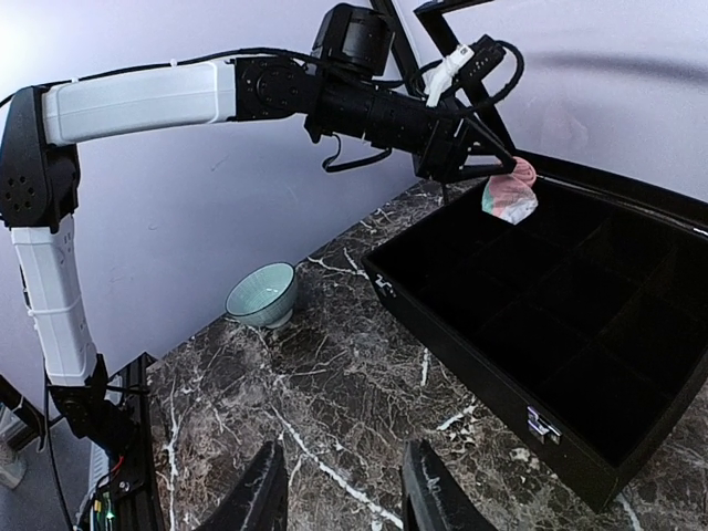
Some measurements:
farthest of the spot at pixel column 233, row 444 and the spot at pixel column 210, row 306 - The spot at pixel column 210, row 306.
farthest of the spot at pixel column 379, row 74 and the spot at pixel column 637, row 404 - The spot at pixel column 379, row 74.
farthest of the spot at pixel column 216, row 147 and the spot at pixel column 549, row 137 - The spot at pixel column 216, row 147.
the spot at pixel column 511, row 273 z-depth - 353 millimeters.
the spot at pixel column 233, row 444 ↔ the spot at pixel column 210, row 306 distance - 331 millimeters.
